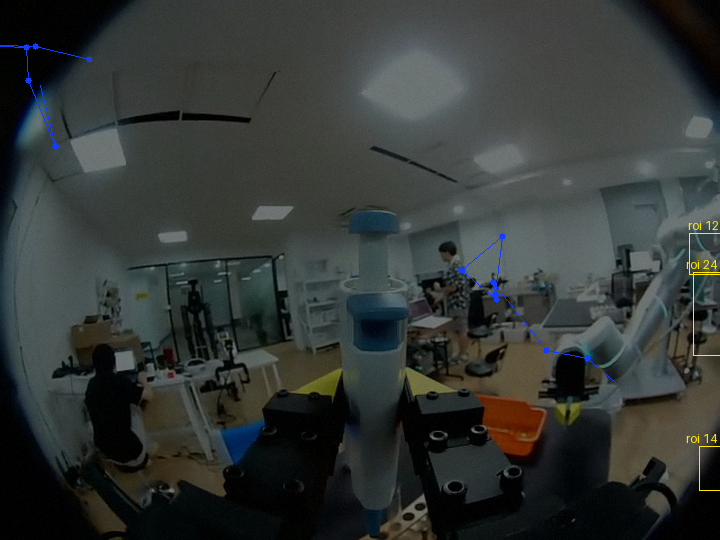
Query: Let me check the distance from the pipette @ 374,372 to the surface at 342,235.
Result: 5.61m
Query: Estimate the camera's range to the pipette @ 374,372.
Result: 0.08m
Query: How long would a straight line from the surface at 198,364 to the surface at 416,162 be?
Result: 3.09m
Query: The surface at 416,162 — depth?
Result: 2.65m
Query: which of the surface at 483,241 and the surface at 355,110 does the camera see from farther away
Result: the surface at 483,241
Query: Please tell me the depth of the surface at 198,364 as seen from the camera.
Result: 1.40m
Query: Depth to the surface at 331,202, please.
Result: 3.65m
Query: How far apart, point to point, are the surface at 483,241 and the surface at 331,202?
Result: 3.58m
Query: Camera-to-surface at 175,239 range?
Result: 3.37m
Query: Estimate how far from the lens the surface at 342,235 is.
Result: 5.53m
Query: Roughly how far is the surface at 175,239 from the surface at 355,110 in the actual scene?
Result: 4.07m
